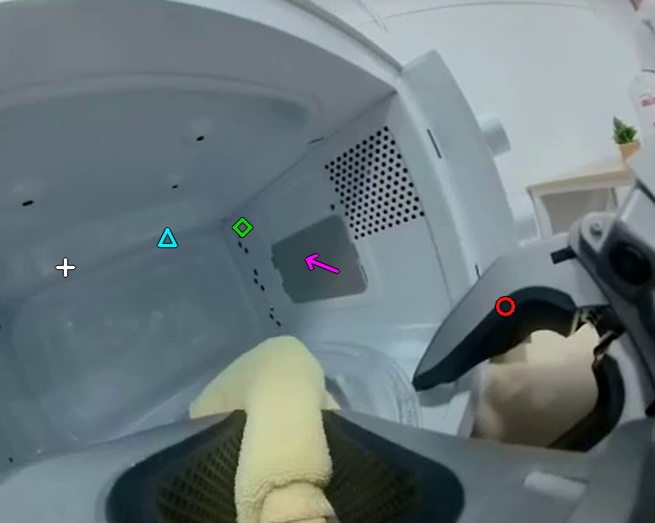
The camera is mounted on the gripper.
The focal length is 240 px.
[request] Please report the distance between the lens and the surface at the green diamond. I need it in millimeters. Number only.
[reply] 280
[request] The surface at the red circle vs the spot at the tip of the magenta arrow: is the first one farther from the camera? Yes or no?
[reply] No.
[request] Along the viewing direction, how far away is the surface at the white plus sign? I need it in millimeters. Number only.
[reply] 145
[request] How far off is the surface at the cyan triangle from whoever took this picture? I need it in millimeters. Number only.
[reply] 236
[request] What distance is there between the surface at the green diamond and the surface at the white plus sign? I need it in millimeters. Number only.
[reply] 193
